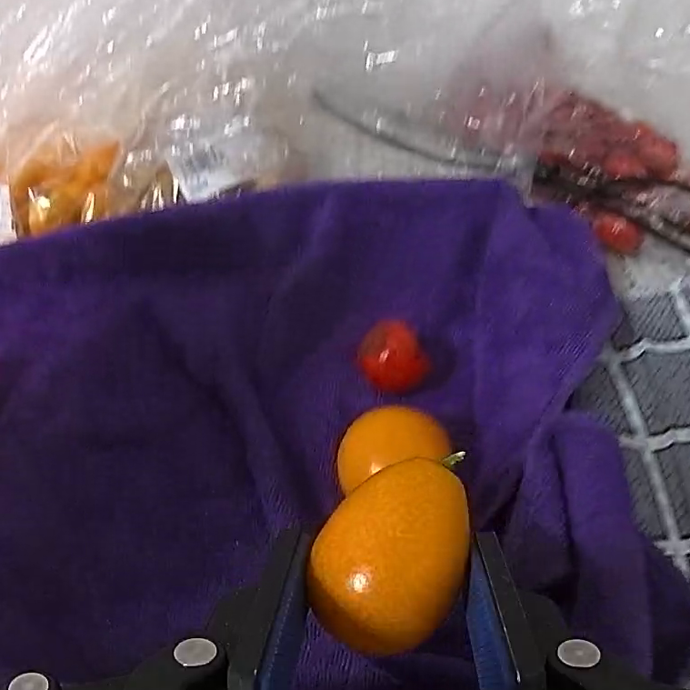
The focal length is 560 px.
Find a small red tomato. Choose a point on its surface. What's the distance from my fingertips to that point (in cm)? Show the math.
Where the fingertips would meet: pixel (390, 558), depth ≈ 12.9 cm
Small red tomato: pixel (394, 363), depth ≈ 18.2 cm
Forward = object depth - fingertip depth = 18.2 - 12.9 = 5.3 cm
Right of the fingertips ≈ 0.2 cm
Down from the fingertips ≈ -5.0 cm
Straight-line distance = √(forward² + right² + down²) = √(5.3² + 0.2² + (-5.0)²) = 7.3 cm
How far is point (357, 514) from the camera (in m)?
0.107
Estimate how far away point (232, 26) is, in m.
0.206
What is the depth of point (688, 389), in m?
0.186
